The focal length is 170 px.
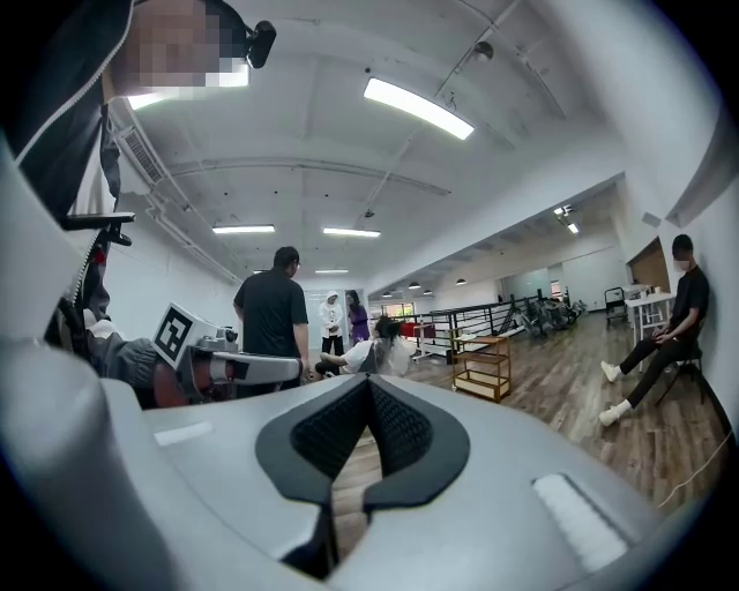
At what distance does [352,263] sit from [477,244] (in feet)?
17.380

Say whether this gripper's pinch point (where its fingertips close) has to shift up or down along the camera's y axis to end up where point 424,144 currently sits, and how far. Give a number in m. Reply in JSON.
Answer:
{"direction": "up", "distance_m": 2.201}

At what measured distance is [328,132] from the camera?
1.808 meters

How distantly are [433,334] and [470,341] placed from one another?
2.012 m

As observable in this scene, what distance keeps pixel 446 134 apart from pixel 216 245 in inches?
232.97

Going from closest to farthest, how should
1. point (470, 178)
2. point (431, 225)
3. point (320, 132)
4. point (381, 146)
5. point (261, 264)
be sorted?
point (320, 132) → point (381, 146) → point (470, 178) → point (431, 225) → point (261, 264)

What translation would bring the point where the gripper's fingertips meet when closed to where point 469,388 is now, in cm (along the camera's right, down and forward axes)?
(117.1, 114.4, 163.8)

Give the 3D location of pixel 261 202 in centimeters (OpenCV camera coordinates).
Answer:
(-238.0, -185.1, 318.8)

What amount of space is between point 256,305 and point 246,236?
4.603 meters

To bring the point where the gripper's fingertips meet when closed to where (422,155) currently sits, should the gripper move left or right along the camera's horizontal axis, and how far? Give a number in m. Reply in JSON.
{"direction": "right", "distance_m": 0.816}

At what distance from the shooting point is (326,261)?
705.4 centimetres

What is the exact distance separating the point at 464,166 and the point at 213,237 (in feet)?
20.467

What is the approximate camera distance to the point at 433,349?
3896mm

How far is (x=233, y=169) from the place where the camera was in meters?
1.982

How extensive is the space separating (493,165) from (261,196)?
4353 millimetres

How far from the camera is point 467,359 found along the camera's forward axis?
1861 millimetres

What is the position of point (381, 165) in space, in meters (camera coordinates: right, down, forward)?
(0.168, -2.017, 2.525)

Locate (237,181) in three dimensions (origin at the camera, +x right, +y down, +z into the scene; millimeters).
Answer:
(-2467, -1955, 2435)

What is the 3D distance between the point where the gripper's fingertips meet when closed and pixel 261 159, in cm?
312.3

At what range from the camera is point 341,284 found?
7.137 metres

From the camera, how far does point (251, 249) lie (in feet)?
17.672

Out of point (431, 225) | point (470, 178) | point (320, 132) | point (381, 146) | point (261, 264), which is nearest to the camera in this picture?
point (320, 132)

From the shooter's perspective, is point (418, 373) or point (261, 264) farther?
point (261, 264)

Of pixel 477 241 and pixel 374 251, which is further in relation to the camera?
pixel 374 251

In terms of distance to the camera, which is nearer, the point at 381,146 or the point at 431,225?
the point at 381,146

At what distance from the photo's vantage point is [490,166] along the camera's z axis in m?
2.211

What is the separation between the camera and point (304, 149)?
200.3 centimetres
